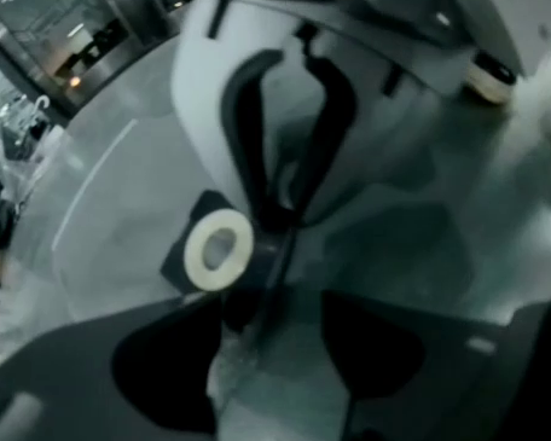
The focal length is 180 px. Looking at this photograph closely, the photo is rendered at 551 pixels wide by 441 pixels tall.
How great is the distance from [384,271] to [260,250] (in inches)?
3.72

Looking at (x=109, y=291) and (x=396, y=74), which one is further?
(x=109, y=291)

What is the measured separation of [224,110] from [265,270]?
0.361ft

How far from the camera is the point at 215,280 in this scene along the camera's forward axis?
13.9cm

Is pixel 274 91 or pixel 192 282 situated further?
pixel 274 91

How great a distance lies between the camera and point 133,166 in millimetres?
223

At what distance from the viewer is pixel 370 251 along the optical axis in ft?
0.425

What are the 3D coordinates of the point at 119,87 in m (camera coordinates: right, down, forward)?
(-0.711, -0.589, 0.534)

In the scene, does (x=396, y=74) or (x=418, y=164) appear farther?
(x=418, y=164)

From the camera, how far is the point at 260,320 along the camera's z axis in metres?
0.125

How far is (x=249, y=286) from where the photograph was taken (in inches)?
5.21

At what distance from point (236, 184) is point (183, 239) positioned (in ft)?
0.283

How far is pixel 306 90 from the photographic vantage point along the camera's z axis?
22.1 centimetres

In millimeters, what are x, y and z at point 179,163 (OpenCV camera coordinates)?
(-118, -69, 200)

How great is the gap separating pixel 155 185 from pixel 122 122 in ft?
1.004

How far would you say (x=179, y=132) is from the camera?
0.228 metres

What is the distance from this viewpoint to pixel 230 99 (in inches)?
3.19
